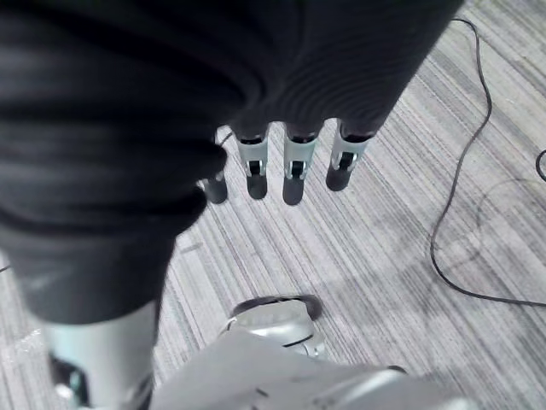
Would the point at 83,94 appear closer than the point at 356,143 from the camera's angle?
Yes

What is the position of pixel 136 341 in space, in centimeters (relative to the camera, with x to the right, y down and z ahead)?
(-3.0, 2.9, 6.5)

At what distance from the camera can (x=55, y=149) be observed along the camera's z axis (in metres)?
0.047

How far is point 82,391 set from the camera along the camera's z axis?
0.214 ft

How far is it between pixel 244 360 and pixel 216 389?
0.075 ft

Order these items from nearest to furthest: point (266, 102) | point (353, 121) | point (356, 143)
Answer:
point (266, 102) → point (353, 121) → point (356, 143)

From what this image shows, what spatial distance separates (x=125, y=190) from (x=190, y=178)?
1.4cm

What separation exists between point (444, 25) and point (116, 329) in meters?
0.108

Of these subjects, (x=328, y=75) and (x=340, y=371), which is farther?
(x=340, y=371)

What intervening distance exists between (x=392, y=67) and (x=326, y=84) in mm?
18

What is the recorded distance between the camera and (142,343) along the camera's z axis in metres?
0.067

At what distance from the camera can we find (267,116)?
9.6 centimetres

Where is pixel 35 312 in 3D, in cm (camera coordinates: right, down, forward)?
(-5.0, 2.1, 6.0)

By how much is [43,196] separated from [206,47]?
41mm

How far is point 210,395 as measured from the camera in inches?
4.70

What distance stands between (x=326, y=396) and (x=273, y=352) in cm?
3.9

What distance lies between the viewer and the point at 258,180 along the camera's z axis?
0.206m

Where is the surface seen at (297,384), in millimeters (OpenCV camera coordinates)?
(21, 95, 156)

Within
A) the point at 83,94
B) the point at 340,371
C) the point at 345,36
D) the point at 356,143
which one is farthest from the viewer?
the point at 340,371

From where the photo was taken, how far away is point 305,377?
0.538 ft

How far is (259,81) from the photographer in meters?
0.065

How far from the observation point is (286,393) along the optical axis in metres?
0.148

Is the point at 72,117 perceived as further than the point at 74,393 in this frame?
No
